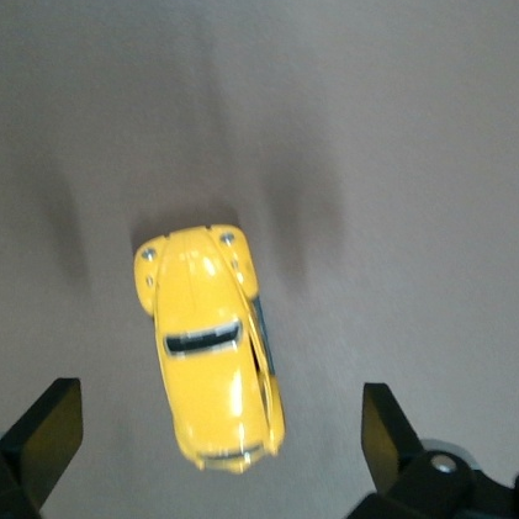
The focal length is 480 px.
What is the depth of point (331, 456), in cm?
21.4
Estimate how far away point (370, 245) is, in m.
0.20
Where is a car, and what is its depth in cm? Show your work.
Location: (211, 345)
Opposite edges: (182, 229), (243, 470)
Size in pixels = sqrt((243 - 182)^2 + (470 - 229)^2) = 249 px
True size ≈ 9.2 cm
Distance = focal length * true size / size in pixels = 480 * 9.2 / 249 = 17.7 cm
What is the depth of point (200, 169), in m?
0.19
